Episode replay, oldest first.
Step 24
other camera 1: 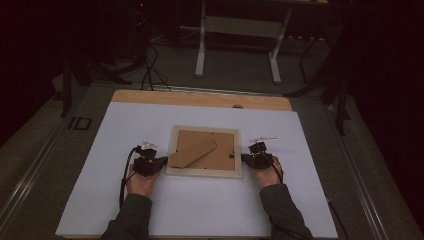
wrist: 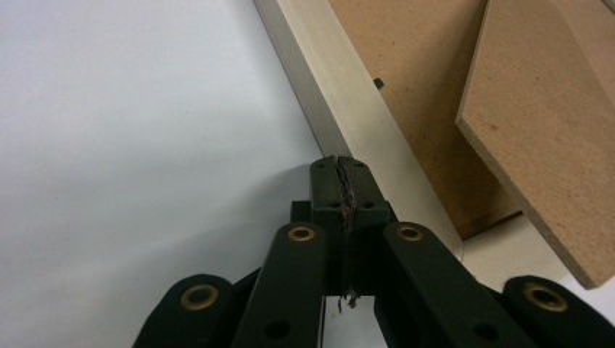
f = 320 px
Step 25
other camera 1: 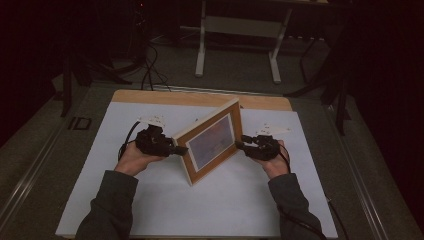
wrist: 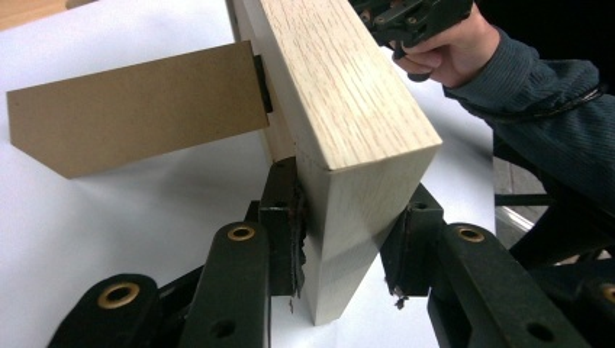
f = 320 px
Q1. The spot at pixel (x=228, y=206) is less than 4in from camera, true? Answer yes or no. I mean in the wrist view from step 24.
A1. no

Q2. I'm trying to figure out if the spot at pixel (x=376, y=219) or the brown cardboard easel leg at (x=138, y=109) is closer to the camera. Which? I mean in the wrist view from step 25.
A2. Looking at the spot at pixel (x=376, y=219) and the brown cardboard easel leg at (x=138, y=109), the camera sits closer to the spot at pixel (x=376, y=219).

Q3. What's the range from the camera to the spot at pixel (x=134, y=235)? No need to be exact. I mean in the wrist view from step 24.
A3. From the lens, the spot at pixel (x=134, y=235) is about 5in away.

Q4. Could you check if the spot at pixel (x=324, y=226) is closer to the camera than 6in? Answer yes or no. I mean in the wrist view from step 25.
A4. yes

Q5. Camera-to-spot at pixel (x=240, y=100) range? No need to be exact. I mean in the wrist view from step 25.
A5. The depth of the spot at pixel (x=240, y=100) is 7in.

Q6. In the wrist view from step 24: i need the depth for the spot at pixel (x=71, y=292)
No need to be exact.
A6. The spot at pixel (x=71, y=292) is at a depth of 4in.

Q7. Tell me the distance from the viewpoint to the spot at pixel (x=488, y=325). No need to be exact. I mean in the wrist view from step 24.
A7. The scene depth at the spot at pixel (x=488, y=325) is 2in.

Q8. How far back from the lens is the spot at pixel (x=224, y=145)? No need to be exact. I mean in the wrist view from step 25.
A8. Looking through the camera, the spot at pixel (x=224, y=145) is about 11in away.

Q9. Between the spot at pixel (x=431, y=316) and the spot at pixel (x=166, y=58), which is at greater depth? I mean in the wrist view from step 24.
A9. Between the spot at pixel (x=431, y=316) and the spot at pixel (x=166, y=58), the one lying at greater depth is the spot at pixel (x=166, y=58).

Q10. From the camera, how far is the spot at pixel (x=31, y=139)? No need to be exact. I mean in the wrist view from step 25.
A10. The z-distance from the camera to the spot at pixel (x=31, y=139) is 8in.

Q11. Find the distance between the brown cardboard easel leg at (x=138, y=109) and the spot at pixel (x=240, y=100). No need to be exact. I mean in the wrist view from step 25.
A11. The spot at pixel (x=240, y=100) lies at a distance from the brown cardboard easel leg at (x=138, y=109) of about 2in.

